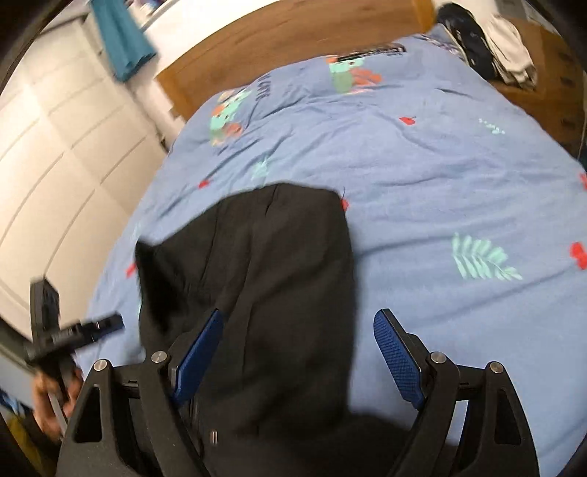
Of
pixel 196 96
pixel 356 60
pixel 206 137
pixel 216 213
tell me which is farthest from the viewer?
pixel 196 96

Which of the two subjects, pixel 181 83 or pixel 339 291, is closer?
pixel 339 291

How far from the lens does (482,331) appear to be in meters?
0.15

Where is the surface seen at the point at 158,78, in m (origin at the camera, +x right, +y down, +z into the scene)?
(-0.857, -1.051, 0.883)

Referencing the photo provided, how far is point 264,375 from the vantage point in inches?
5.88

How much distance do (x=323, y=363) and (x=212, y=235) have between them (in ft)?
0.77

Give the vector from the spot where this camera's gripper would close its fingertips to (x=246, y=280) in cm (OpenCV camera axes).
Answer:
(-4.2, -1.3, 4.7)

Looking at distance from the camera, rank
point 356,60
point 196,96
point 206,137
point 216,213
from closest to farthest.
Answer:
point 216,213 → point 356,60 → point 206,137 → point 196,96

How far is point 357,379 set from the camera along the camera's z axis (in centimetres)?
17.7

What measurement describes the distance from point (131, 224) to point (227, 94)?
746mm

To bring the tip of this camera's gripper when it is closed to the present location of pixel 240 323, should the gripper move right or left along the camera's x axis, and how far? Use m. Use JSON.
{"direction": "left", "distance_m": 0.045}

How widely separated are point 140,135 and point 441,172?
1.63 meters

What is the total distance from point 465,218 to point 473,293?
100 millimetres

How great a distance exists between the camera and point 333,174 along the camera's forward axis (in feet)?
1.18

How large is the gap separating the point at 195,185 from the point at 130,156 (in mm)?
939

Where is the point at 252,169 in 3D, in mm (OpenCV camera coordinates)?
(-103, -184, 490)

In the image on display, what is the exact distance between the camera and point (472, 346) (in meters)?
0.15

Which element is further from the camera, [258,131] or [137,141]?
[137,141]

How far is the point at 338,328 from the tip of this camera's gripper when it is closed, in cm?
5.2

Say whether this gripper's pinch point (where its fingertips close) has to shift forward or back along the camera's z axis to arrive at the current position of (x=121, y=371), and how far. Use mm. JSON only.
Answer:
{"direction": "back", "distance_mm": 72}

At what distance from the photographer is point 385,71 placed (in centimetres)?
54.3

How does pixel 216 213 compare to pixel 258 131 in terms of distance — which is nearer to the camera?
pixel 216 213

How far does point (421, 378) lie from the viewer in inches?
2.40

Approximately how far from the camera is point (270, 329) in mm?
158

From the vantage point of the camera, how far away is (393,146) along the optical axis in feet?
1.12

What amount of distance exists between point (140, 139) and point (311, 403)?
1.64 meters

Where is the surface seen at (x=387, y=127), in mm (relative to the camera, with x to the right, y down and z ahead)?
(183, -252, 388)
